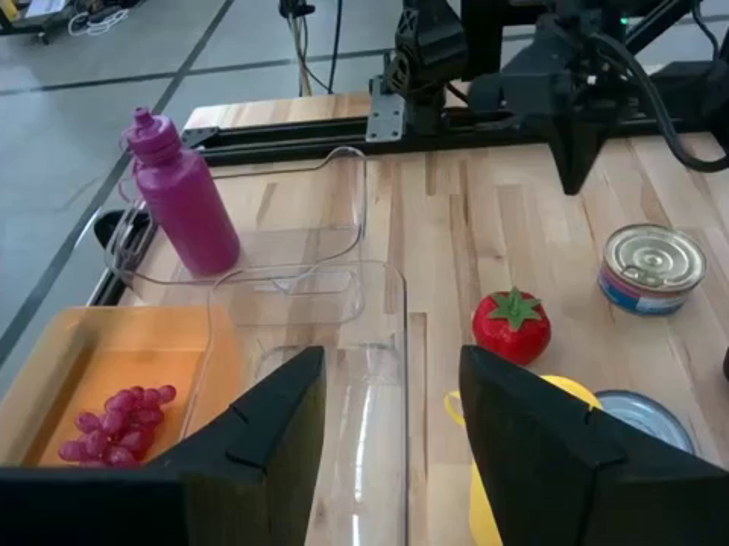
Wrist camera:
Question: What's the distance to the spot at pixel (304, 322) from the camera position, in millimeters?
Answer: Roughly 516 millimeters.

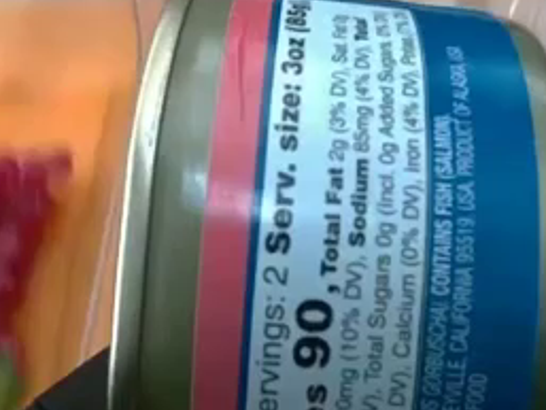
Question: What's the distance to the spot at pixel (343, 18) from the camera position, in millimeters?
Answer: Roughly 80 millimeters.

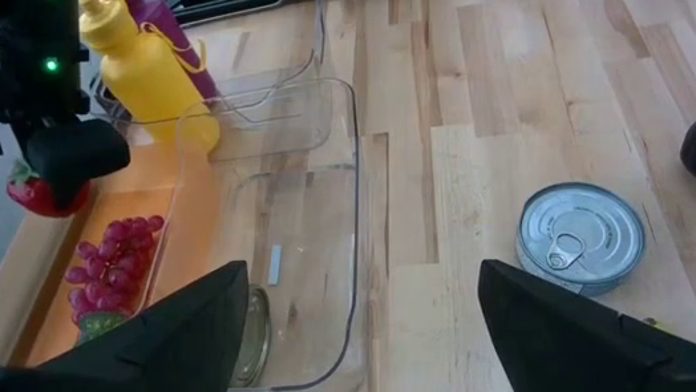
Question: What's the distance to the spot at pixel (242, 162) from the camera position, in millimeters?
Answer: Roughly 489 millimeters.

